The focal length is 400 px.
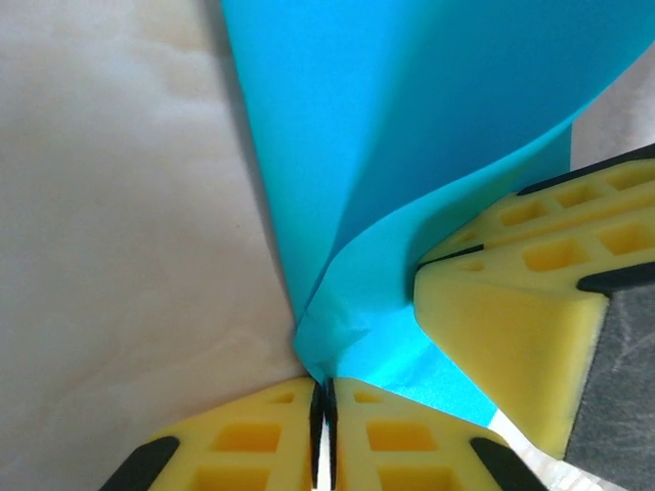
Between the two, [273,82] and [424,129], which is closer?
[273,82]

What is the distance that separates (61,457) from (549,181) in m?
0.119

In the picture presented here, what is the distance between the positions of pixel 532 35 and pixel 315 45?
0.060 metres

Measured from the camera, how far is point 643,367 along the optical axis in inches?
2.43

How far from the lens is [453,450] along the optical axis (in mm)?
60

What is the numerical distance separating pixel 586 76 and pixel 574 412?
89mm

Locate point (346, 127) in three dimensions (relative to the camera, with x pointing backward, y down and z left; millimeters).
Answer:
(-74, -22, -5)

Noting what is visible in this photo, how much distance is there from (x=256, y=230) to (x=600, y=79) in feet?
0.346

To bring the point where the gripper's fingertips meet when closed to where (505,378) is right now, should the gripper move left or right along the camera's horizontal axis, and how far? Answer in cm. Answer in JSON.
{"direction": "right", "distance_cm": 3.4}

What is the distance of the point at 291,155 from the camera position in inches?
2.74

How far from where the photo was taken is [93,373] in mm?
64

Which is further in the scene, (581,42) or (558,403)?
(581,42)

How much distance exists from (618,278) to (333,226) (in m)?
0.048

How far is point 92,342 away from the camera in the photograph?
6.3 cm

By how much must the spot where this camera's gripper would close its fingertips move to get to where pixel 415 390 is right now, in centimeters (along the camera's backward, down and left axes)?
(-1.7, 0.5, -2.5)

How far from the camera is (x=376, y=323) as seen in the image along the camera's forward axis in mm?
93

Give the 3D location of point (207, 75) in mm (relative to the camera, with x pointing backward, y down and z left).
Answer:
(-60, -26, 17)

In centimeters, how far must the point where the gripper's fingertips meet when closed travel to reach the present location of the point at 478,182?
6.2

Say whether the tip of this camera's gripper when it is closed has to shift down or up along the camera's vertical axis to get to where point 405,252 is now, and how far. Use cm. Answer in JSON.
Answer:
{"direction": "up", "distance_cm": 3.4}

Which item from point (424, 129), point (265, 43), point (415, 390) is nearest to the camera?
point (265, 43)

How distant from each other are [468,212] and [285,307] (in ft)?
0.166

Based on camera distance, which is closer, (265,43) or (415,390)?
(265,43)

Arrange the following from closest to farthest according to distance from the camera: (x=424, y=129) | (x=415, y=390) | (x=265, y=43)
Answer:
(x=265, y=43), (x=424, y=129), (x=415, y=390)

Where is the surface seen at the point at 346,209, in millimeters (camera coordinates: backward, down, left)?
(-80, -8, -5)

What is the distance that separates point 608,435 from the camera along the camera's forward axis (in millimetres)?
69

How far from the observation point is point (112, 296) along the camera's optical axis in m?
0.062

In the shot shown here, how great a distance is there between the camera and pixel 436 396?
117mm
